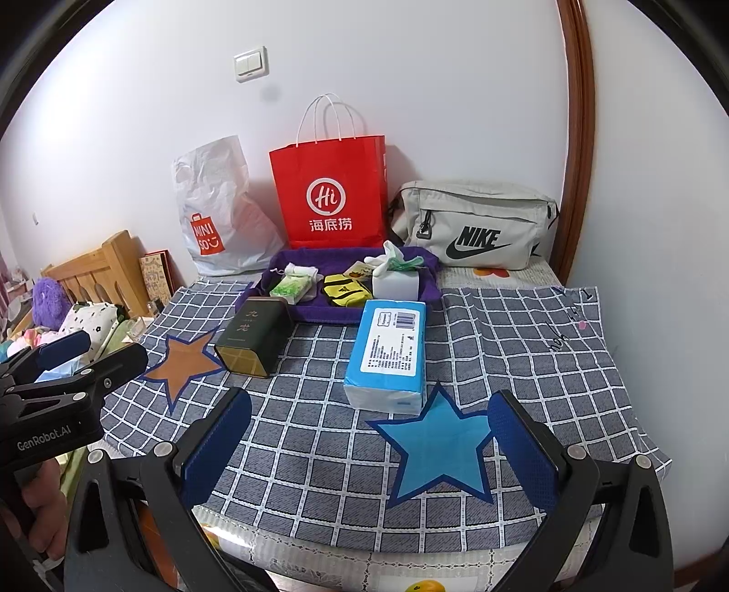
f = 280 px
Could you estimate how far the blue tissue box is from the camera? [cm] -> ~31.8 cm
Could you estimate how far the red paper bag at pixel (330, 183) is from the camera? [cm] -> ~53.0 cm
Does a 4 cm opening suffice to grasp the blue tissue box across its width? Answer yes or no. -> no
